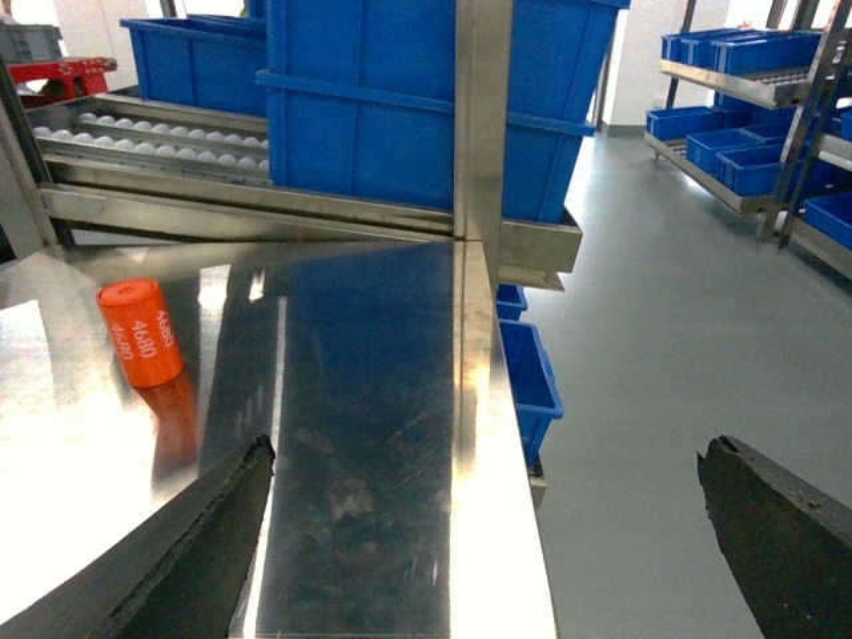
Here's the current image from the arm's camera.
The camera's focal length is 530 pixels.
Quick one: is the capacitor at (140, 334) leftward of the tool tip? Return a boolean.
True
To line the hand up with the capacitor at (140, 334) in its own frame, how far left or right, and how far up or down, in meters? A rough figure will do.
0.25 meters to the left, 0.15 meters down.
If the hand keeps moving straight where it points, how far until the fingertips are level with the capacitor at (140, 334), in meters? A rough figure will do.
0.29 meters.
